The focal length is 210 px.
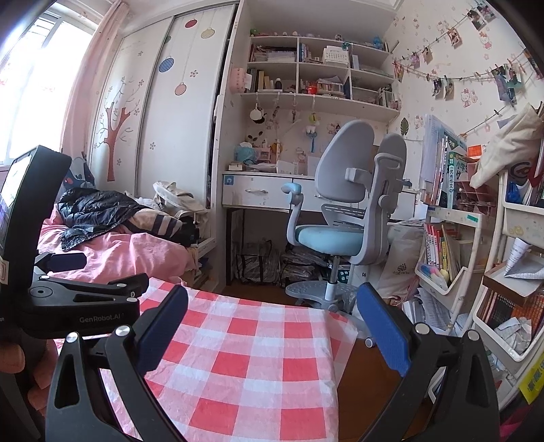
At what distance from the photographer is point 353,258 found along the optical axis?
692mm

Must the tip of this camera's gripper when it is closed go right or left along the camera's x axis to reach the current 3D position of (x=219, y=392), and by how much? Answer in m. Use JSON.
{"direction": "left", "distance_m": 0.076}

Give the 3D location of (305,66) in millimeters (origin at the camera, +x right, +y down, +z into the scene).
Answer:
(261, -1259, 1247)

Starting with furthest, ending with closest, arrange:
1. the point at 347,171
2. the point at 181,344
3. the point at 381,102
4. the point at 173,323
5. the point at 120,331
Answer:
the point at 381,102 > the point at 347,171 > the point at 181,344 > the point at 173,323 > the point at 120,331

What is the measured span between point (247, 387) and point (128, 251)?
59.1cm

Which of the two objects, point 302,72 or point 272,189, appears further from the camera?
point 302,72

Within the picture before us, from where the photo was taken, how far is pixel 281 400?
21.8 cm

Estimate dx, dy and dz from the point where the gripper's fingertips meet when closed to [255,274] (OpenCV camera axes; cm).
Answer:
(-12.0, 29.8, 136.9)

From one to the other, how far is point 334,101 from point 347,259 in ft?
3.98

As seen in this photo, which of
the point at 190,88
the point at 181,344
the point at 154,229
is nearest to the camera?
the point at 181,344

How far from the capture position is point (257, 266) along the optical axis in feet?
4.88

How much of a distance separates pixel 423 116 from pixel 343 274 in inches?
47.90

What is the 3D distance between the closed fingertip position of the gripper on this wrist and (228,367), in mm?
251

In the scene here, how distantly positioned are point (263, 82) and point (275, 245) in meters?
1.36

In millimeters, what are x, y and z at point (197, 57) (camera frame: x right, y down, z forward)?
(-531, -1223, 1046)

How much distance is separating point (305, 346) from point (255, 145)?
1.60 metres

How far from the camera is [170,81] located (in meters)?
1.09

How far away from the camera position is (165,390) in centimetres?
20.3

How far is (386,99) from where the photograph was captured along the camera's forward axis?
1.25 meters

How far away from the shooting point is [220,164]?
3.797ft

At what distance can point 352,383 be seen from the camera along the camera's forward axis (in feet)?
2.04

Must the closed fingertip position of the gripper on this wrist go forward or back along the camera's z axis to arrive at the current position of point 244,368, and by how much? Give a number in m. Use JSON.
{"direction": "forward", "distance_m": 0.153}

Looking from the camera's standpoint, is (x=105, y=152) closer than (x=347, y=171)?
No

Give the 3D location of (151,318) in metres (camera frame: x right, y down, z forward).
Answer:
(-0.054, 0.040, 0.076)

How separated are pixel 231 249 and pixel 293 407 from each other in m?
1.27

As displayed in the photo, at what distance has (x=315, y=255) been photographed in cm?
158.0

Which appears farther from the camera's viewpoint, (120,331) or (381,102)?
(381,102)
